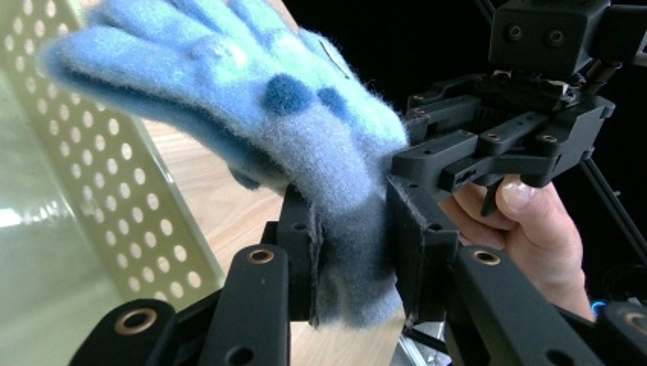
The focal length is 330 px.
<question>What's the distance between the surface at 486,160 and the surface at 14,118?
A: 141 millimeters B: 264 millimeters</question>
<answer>B</answer>
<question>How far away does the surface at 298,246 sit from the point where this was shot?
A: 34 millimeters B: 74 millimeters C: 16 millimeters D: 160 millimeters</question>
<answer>B</answer>
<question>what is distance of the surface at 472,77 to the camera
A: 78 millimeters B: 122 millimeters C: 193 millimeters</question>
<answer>C</answer>
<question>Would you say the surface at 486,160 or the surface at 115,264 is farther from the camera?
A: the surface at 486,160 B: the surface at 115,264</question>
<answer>B</answer>
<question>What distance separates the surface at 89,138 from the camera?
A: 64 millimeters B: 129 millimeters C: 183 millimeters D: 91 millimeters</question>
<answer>C</answer>
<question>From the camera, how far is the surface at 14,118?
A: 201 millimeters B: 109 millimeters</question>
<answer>A</answer>
